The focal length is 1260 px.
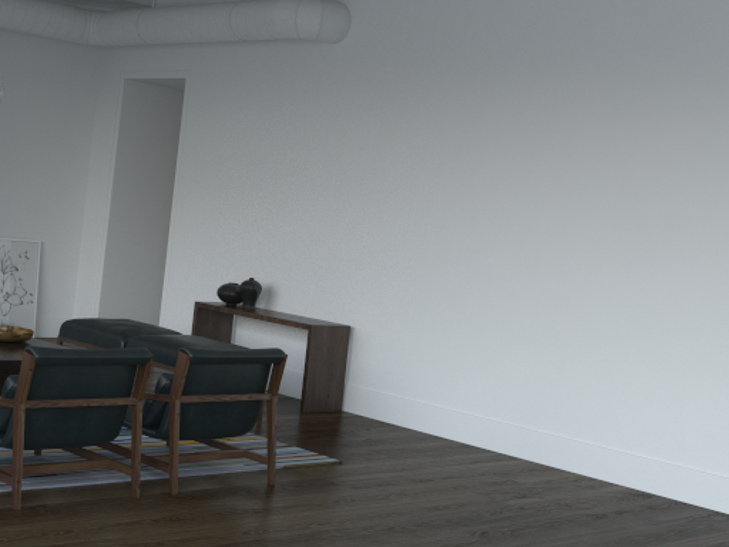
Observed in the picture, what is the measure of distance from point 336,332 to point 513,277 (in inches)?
59.2

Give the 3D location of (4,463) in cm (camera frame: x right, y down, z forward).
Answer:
(-178, 94, 633)

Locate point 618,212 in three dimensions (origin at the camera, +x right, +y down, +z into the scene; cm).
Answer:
(154, -37, 766)

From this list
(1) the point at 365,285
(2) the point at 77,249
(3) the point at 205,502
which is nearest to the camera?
(3) the point at 205,502

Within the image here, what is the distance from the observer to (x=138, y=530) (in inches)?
213

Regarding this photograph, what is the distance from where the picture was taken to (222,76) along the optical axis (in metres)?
10.4

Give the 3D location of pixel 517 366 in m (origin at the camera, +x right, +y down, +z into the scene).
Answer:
(0.98, 0.59, 8.16)

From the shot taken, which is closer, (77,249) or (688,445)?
(688,445)

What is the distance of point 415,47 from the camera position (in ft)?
29.2

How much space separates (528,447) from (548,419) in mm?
233

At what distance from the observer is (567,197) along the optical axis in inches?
312

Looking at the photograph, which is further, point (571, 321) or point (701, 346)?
point (571, 321)

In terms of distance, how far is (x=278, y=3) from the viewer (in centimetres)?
934

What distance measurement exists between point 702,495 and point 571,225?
5.83 ft

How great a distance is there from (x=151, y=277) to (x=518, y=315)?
15.8 ft

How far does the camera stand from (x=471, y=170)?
8.49 meters

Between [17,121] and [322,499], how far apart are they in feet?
20.2

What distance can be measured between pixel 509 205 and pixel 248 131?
2.77 m

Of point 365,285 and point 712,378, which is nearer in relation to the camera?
point 712,378

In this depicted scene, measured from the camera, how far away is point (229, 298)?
9795 mm

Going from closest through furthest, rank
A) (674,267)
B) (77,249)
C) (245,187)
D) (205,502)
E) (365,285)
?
(205,502)
(674,267)
(365,285)
(245,187)
(77,249)

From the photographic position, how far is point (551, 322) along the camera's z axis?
7.99m

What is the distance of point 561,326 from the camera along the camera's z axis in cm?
793
